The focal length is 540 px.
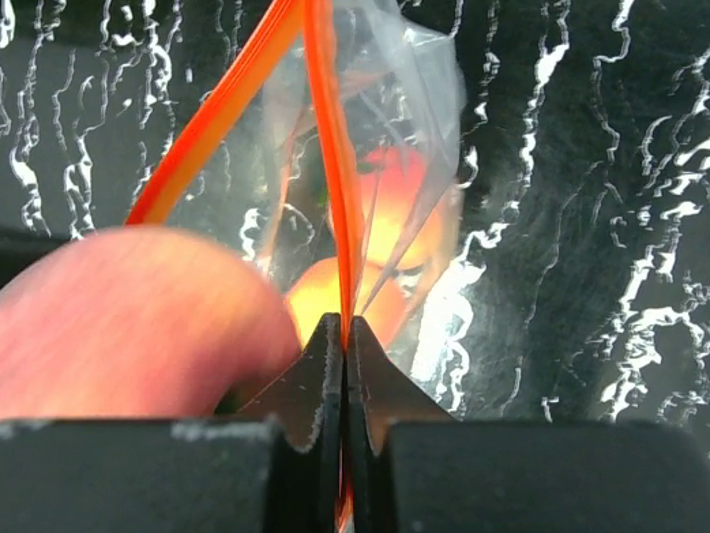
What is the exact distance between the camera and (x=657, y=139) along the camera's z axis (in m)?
0.357

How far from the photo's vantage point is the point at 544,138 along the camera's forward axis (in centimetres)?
37.1

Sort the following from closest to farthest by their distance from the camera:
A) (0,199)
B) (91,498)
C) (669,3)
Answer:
(91,498)
(669,3)
(0,199)

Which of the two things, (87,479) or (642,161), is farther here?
(642,161)

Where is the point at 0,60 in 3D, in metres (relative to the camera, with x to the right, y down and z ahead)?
(-0.298, -0.173, 0.437)

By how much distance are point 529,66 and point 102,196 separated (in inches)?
13.91

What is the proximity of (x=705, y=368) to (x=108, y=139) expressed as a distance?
0.494 m

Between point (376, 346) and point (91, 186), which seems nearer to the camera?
point (376, 346)

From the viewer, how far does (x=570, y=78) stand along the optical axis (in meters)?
0.358

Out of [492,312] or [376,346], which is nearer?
[376,346]

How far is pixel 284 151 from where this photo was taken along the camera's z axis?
0.405 meters

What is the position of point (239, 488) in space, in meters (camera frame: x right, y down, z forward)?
(-0.007, 0.014, 0.033)

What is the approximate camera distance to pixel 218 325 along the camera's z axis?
108 millimetres

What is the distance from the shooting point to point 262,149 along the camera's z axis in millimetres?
408

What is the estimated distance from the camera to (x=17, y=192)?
1.524 feet

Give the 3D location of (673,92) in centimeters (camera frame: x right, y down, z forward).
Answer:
(21.1, -11.5, 34.8)

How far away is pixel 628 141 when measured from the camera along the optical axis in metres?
0.360

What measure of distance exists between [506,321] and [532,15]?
0.710ft

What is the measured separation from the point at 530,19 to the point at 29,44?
394 mm

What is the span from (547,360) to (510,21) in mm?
247

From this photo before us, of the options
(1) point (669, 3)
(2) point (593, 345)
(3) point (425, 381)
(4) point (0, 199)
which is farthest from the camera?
(4) point (0, 199)

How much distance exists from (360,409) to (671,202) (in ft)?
1.184

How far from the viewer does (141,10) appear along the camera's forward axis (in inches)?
15.90
